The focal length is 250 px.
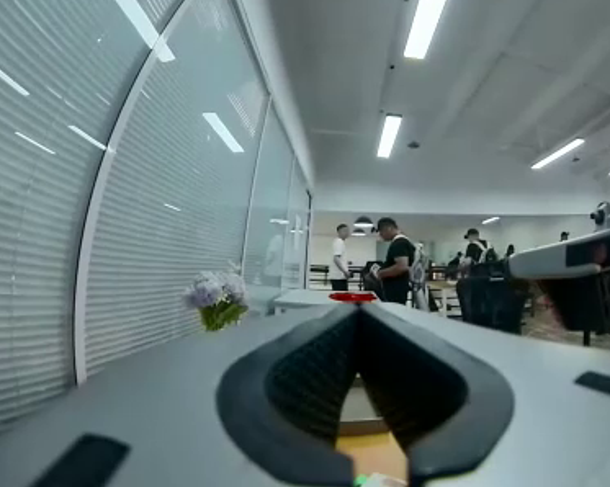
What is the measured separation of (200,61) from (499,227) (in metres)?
5.56

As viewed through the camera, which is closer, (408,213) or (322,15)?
(322,15)

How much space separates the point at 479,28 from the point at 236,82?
8.558ft

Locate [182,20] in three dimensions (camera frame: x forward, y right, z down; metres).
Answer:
(0.658, -0.505, -0.780)

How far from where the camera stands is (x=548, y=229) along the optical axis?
3.84m

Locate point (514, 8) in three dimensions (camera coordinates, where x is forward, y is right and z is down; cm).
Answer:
(115.6, 200.9, -222.9)

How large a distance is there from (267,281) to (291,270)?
3.007 ft

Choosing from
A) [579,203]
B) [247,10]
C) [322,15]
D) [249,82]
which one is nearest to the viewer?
[247,10]

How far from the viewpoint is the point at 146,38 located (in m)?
0.56

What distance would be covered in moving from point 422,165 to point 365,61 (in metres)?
2.37

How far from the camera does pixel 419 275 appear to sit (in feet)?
7.79

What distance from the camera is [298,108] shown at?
257.8 centimetres

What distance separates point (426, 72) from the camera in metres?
2.36

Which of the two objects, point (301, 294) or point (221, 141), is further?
point (301, 294)

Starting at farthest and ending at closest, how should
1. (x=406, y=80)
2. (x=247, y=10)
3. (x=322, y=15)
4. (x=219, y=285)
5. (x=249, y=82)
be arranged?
(x=406, y=80), (x=322, y=15), (x=249, y=82), (x=247, y=10), (x=219, y=285)

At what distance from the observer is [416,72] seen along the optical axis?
2400mm

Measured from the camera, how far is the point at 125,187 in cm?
65.8

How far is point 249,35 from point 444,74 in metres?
2.61

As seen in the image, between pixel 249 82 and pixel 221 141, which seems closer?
pixel 221 141

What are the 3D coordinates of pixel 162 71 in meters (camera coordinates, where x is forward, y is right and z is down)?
(0.670, -0.512, -0.545)

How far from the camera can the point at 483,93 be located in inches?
96.39

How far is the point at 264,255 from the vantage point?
1.99 meters

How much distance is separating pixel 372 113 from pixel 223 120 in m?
3.01
